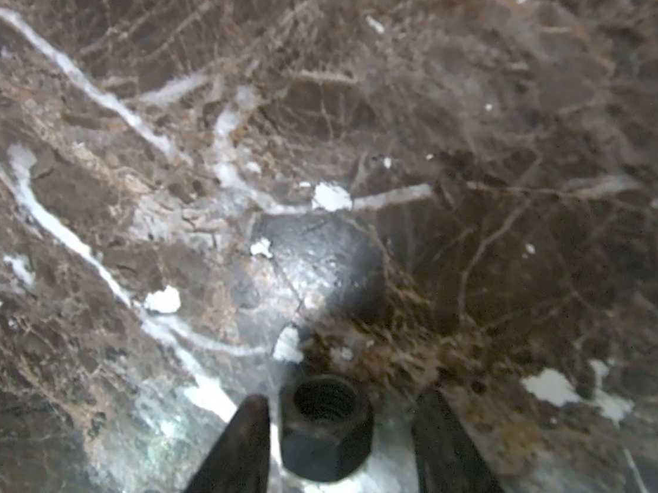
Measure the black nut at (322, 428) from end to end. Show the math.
Real size ≈ 2.0 cm
Opposite edges: (281, 428), (373, 428)
Size in the image = 373 − 281 = 92 px
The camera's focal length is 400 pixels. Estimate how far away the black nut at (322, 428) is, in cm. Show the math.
Depth = focal length × real size / size in the image = 400 × 2.0 / 92 = 8.7 cm
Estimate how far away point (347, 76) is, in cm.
9.2
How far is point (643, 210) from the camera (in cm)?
8.0
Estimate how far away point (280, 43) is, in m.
0.10
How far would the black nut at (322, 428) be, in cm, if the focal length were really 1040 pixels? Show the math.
Depth = focal length × real size / size in the image = 1040 × 2.0 / 92 = 22.6 cm
